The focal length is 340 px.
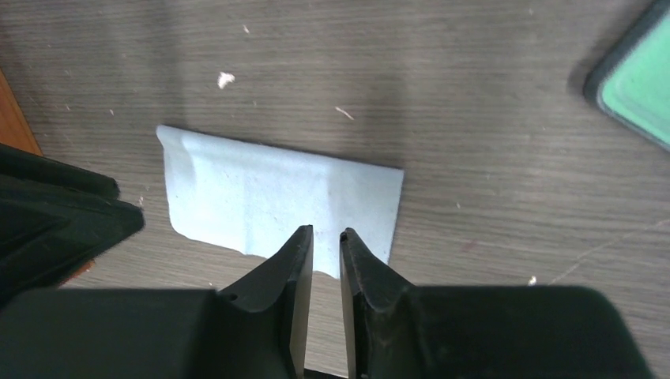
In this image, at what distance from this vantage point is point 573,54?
5.10 inches

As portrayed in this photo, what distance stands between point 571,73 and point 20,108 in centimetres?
31.3

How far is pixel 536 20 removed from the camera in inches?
5.08

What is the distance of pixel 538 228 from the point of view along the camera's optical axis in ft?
0.514

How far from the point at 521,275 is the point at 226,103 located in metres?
0.174

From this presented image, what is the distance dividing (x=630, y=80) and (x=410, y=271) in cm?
12.3

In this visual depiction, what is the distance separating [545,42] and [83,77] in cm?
24.0

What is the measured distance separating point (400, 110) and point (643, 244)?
0.393 feet

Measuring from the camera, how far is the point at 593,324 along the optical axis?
32 millimetres

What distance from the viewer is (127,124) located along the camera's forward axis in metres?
0.203

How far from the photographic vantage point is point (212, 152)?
192mm

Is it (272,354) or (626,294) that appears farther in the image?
(626,294)

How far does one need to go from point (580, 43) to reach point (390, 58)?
2.81 inches

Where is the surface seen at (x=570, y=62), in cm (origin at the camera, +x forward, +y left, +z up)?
(13.1, -9.3, 5.1)

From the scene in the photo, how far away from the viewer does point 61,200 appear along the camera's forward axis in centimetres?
13.1

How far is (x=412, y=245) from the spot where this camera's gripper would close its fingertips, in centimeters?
5.5

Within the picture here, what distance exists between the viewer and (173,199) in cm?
21.3

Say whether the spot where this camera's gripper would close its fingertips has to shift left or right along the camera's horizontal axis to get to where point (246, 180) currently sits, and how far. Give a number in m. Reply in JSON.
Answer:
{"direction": "left", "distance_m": 0.045}

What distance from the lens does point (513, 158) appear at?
0.149 meters

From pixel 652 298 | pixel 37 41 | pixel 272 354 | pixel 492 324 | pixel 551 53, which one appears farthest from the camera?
pixel 37 41

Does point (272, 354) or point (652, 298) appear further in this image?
point (652, 298)

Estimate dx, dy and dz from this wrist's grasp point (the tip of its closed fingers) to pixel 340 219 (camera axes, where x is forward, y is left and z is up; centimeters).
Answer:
(3.4, -0.8, 0.4)

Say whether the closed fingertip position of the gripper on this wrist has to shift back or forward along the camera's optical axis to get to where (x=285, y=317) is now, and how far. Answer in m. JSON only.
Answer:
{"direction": "back", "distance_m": 0.070}

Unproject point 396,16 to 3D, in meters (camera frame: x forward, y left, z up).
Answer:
(0.142, -0.027, 0.074)

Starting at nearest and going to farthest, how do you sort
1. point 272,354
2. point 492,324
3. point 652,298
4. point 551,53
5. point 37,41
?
1. point 492,324
2. point 272,354
3. point 551,53
4. point 652,298
5. point 37,41

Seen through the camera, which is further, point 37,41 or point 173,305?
point 37,41

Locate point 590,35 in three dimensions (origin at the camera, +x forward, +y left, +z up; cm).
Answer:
(12.6, -9.7, 5.9)
